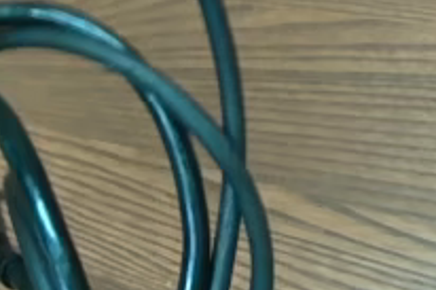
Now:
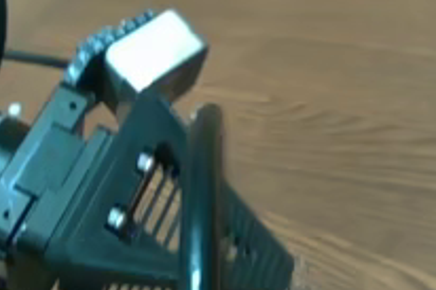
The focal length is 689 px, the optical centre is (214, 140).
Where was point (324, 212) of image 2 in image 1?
[100, 114]
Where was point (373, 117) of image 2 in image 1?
out of view
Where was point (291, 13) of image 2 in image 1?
out of view
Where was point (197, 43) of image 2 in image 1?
moved
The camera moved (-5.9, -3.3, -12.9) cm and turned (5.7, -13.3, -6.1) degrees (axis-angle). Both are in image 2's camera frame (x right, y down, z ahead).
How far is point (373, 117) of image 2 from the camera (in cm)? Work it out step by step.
In image 1: out of view, so can't triangulate
Depth ≈ 59.4 cm
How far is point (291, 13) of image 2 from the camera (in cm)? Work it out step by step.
In image 1: out of view, so can't triangulate
Depth ≈ 76.8 cm
